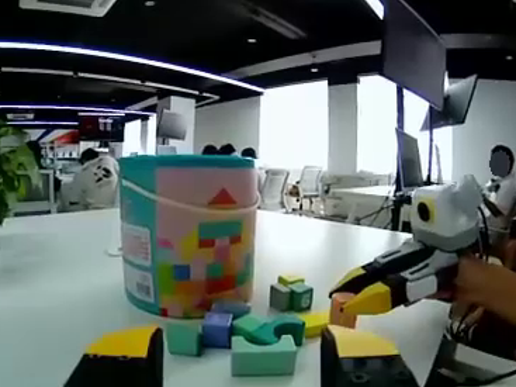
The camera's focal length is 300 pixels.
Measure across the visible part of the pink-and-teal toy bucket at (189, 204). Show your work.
Real span ≈ 17.1 cm
Opposite edges: (121, 236), (253, 236)
Apparent span = 253 − 121 = 132 px
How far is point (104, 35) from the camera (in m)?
3.388
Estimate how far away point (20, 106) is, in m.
4.932
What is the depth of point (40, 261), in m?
0.507
